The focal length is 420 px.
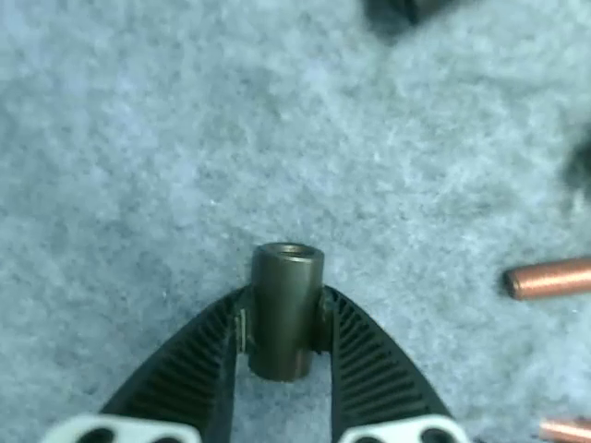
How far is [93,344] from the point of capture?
12.9 cm

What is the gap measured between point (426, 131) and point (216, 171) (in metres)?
0.06

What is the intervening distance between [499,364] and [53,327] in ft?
0.45

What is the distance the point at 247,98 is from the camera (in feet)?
0.35

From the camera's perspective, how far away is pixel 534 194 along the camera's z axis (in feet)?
0.37

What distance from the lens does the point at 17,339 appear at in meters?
0.13

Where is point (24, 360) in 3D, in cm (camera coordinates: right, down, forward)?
(-8.9, 4.4, 13.2)

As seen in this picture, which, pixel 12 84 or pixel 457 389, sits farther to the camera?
pixel 457 389

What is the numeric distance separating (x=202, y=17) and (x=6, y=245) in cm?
8.5

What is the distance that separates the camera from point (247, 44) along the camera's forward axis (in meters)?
0.10

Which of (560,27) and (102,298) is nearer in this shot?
(560,27)

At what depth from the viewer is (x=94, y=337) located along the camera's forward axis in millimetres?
129

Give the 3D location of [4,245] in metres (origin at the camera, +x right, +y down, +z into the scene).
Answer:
(-0.087, 0.007, 0.119)

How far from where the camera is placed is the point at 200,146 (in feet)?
0.36

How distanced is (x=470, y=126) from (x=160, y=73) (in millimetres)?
79

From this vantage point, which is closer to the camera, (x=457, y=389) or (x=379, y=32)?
(x=379, y=32)

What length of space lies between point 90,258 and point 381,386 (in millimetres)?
88

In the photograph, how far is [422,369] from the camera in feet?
0.43

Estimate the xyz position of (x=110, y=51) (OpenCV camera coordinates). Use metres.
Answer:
(-0.048, -0.042, 0.103)

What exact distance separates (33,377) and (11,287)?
0.03 metres

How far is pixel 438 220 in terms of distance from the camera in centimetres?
11.5
